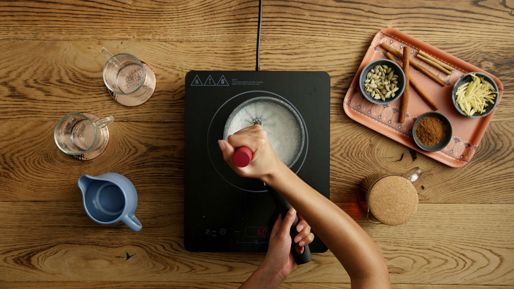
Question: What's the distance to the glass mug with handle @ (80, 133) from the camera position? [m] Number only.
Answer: 0.682

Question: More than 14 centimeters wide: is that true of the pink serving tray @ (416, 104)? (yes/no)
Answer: Yes

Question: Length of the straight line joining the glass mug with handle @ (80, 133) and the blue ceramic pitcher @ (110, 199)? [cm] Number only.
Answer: 14.6

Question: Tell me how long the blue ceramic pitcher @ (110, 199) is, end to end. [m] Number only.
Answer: 0.141

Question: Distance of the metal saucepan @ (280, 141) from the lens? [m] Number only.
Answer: 0.631

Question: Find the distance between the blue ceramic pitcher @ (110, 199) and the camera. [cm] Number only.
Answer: 64.7

